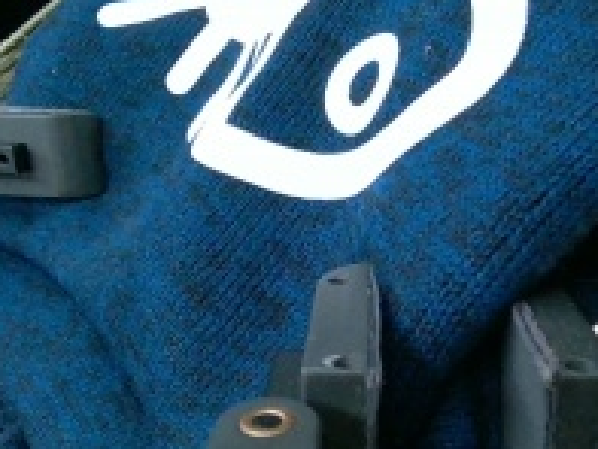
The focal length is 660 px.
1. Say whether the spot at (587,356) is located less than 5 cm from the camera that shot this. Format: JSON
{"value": false}
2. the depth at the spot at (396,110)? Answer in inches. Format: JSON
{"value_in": 4.2}
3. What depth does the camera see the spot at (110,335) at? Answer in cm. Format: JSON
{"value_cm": 16.6}
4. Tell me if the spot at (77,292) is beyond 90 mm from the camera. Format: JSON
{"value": true}
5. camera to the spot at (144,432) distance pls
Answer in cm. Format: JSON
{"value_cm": 13.3}
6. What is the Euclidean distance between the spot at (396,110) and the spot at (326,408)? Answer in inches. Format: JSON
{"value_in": 2.2}
